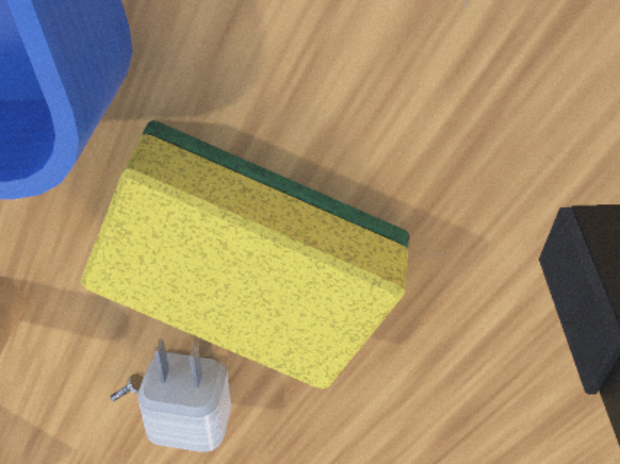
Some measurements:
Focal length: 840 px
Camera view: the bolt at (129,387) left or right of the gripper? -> left
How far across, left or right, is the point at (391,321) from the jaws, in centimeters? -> right 6 cm
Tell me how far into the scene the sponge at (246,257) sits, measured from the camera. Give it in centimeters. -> 24 cm
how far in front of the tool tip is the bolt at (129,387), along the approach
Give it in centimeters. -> 8 cm
